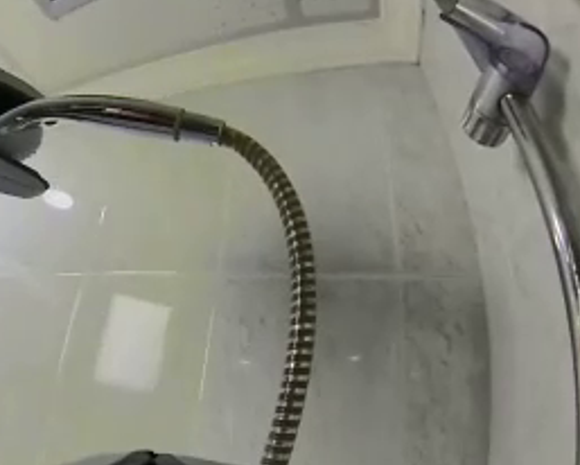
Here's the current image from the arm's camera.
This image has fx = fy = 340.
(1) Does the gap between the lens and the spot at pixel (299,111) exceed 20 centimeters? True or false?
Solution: true
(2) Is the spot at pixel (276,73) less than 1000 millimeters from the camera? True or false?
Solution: true
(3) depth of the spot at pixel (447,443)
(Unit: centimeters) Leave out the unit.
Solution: 34.0
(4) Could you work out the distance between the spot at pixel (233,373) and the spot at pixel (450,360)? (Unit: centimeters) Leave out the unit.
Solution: 25.0
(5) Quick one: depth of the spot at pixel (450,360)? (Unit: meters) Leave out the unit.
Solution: 0.383
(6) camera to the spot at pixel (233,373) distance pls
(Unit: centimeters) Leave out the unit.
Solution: 39.0
